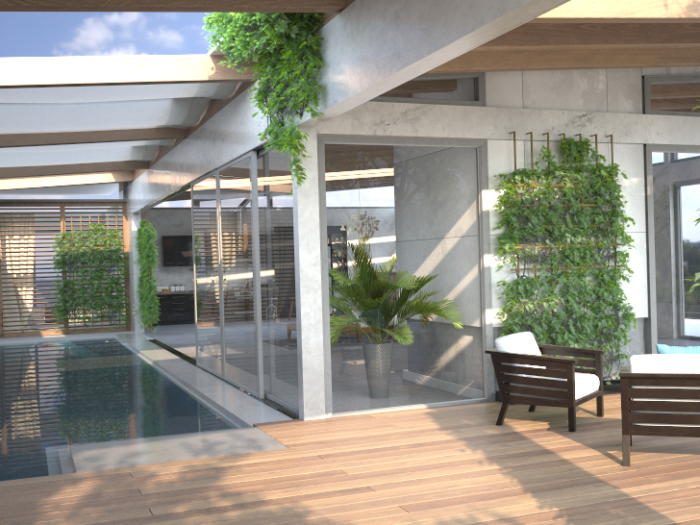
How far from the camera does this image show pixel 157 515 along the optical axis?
4998 mm

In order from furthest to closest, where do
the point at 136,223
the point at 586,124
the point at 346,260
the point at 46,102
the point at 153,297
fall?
the point at 136,223
the point at 153,297
the point at 46,102
the point at 586,124
the point at 346,260

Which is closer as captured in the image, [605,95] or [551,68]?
[551,68]

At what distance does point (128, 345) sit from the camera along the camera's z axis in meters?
17.0

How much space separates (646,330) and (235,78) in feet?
17.2

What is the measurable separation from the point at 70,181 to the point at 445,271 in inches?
495

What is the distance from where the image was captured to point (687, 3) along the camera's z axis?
6682 mm

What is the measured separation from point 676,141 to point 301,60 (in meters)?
4.62

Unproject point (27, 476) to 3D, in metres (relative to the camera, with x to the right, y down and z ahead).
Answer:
(-2.42, 1.61, 6.45)

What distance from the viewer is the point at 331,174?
317 inches

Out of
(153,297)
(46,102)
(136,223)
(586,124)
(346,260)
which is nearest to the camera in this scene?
(346,260)

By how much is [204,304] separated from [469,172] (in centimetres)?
505

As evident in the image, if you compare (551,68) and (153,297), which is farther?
(153,297)

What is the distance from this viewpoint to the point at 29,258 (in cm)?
2028

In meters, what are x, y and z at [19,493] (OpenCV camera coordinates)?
(-2.15, 1.51, 5.60)

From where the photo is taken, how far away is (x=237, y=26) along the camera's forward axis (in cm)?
758

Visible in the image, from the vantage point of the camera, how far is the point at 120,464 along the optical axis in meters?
6.36

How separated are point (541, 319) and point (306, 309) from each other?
2469mm

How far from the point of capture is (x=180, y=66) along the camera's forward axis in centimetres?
878

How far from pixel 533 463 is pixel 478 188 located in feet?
11.3

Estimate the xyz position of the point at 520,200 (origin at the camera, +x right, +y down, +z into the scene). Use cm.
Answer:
(173, -63, 859)

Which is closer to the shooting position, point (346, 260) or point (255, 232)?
point (346, 260)

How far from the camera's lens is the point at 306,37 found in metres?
7.10
